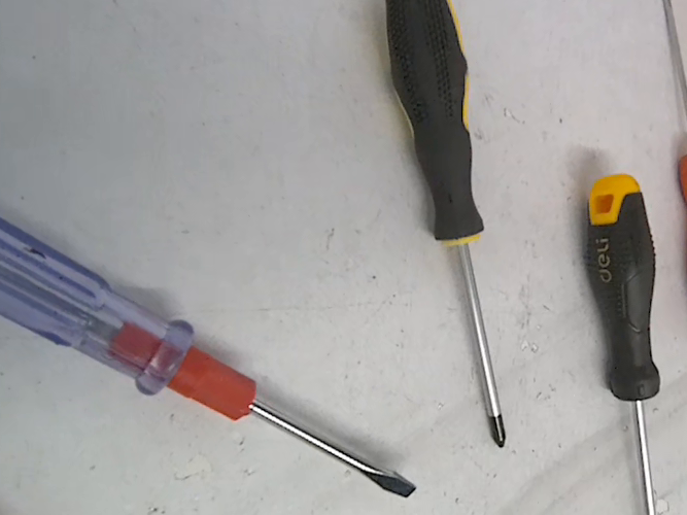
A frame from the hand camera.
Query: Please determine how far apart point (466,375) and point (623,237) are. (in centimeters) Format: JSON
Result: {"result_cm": 8.0}
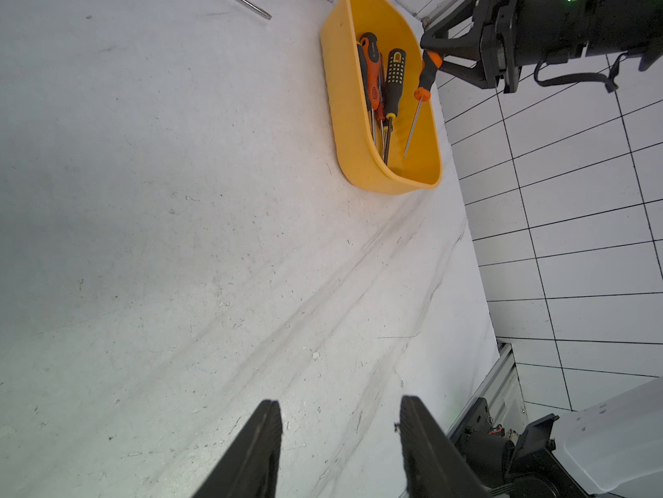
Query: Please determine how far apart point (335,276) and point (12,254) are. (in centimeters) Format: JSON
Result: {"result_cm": 24.4}
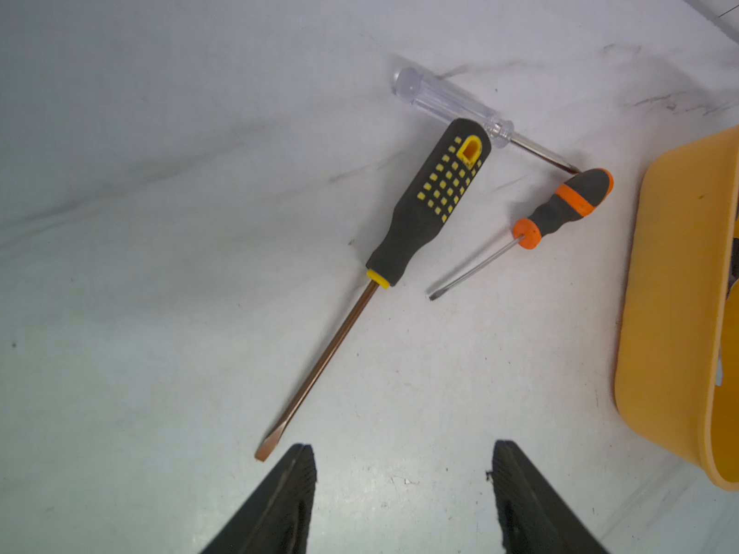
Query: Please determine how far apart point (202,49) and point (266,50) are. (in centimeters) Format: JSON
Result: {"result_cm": 2.6}
